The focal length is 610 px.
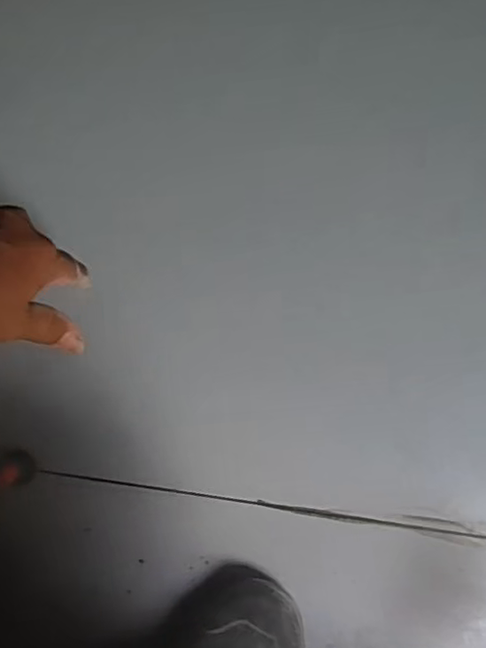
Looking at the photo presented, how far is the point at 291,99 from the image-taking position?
560 mm

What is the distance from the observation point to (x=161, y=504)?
1.774 ft

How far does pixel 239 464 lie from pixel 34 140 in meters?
0.34

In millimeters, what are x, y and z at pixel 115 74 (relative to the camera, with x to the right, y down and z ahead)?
(-114, -207, 562)

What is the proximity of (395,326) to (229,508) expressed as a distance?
0.21 meters

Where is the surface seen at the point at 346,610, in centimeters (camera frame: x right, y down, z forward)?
(9.2, 26.0, 51.9)

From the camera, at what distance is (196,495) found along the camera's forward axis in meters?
0.54

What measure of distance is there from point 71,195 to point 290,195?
0.635 ft

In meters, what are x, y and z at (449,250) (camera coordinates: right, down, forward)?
(0.167, -0.053, 0.538)

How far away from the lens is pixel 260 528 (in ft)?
1.73

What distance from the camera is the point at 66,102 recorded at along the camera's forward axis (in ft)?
1.82

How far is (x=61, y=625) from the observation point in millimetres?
493

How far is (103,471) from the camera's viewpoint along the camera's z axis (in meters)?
0.54

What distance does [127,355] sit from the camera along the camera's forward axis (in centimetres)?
56.3

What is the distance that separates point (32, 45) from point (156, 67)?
0.10m

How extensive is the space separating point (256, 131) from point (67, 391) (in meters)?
0.28

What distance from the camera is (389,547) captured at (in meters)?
0.52

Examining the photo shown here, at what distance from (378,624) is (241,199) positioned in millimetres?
396
